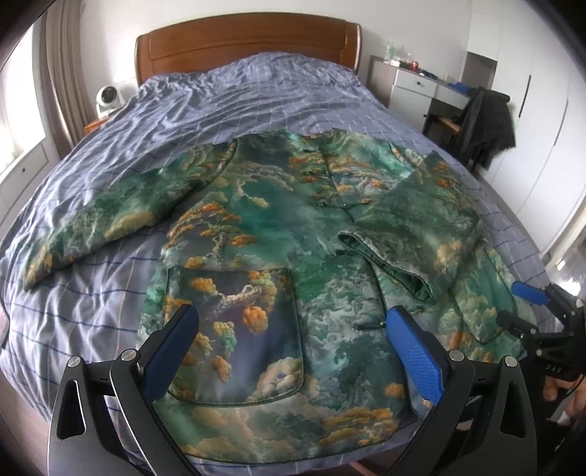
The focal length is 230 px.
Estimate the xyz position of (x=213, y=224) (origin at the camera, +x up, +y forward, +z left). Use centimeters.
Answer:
(2.6, 28.8, 10.3)

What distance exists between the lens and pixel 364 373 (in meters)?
0.182

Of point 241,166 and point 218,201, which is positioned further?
point 241,166

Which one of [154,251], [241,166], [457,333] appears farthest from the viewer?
[241,166]

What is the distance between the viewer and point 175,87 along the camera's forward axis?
1.045 metres

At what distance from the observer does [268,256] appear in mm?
261

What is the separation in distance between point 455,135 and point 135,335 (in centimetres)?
233.5

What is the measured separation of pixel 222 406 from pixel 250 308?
0.102 meters

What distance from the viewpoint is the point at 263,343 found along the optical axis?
0.646 ft

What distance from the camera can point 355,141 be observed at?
1.650 ft

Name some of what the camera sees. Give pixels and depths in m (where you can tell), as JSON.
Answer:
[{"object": "wooden headboard", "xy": [245, 40]}, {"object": "dark coat", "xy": [487, 125]}, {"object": "blue checked bed cover", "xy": [256, 95], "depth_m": 0.912}, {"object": "padded jacket", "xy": [286, 227], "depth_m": 0.295}, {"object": "small white fan", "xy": [108, 97]}, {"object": "white desk", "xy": [421, 84], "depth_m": 1.240}]

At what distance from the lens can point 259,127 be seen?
577 millimetres

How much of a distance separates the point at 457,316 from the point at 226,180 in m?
0.390

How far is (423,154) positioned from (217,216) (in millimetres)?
586

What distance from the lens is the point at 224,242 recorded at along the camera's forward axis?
26.8 cm

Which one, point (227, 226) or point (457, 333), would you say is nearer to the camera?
point (457, 333)

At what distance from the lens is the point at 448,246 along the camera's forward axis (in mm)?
252

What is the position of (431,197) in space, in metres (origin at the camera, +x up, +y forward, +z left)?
(0.080, 0.325, -0.236)
